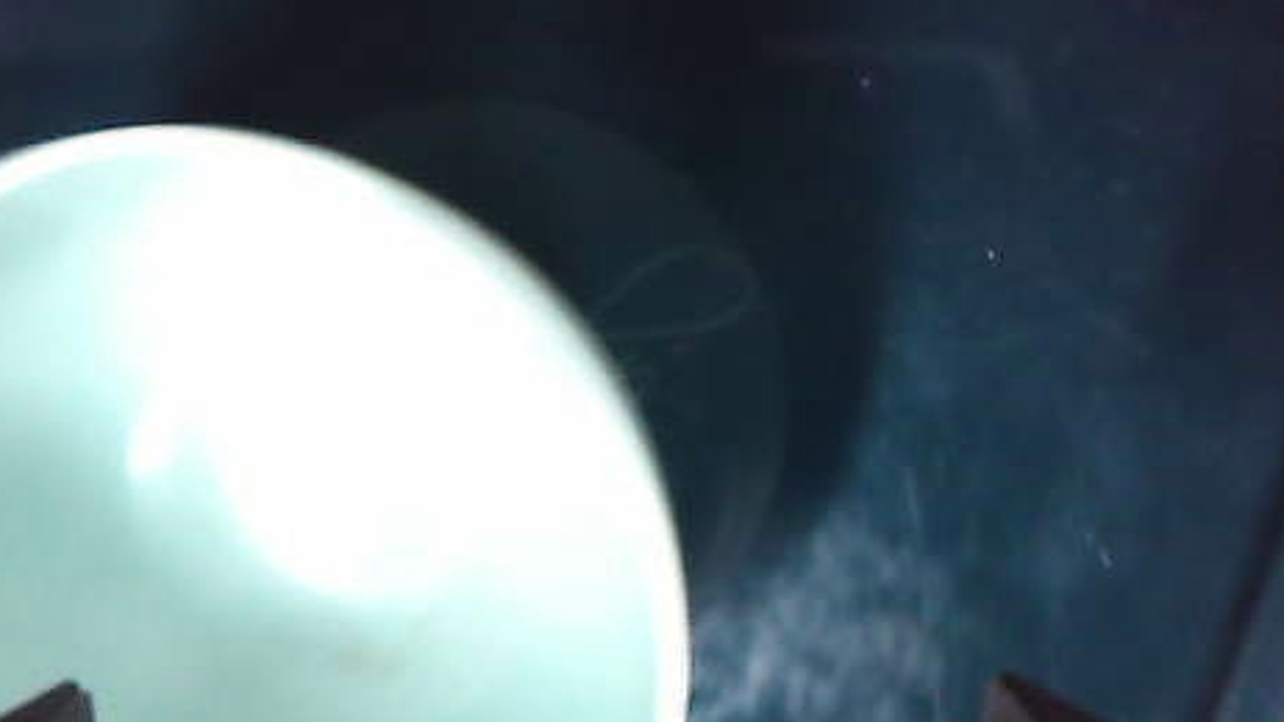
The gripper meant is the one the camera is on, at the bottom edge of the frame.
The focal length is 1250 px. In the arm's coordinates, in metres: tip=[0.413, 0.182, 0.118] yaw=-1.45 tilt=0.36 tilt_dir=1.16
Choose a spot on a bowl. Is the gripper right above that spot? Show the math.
Bowl: pixel (226, 590)
Spot straight below the gripper: (691, 522)
Offset right in the picture ~ -0.077 m
Offset up in the picture ~ -0.017 m
Picture right, in the arm's axes = (cos(yaw), sin(yaw)) = (cos(-1.45), sin(-1.45)) = (0.121, -0.993)
Picture up, in the arm's axes = (-sin(yaw), cos(yaw)) = (0.993, 0.121)
Move = offset right * picture right + offset up * picture up = -0.077 * (0.121, -0.993) + (-0.017) * (0.993, 0.121) = (-0.026, 0.074) m
Target = tip + move = (0.413, 0.182) + (-0.026, 0.074) = (0.387, 0.256) m
Length of the move = sqrt((-0.026)**2 + 0.074**2) = 0.078 m
Lined up (within 0.02 m)? 0.078 >= 0.02, so no
